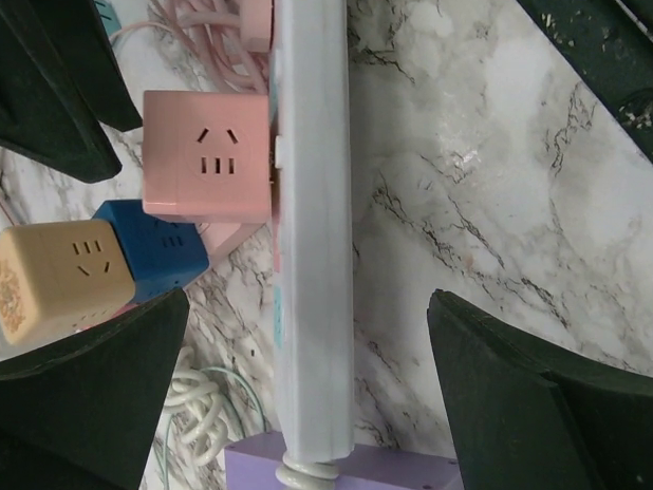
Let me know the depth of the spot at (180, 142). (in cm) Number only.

19.4

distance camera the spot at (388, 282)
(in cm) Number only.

25.2

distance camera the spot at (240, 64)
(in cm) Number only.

28.9

